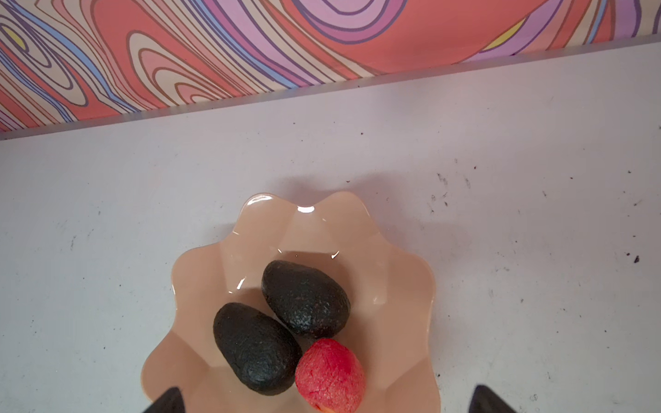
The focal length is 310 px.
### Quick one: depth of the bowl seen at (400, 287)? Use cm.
26.5 cm

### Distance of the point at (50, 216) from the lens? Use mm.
455 mm

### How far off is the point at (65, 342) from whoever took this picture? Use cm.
35.5 cm

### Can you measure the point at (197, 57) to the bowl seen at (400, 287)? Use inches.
16.7 in

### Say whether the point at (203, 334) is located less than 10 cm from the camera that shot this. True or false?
false

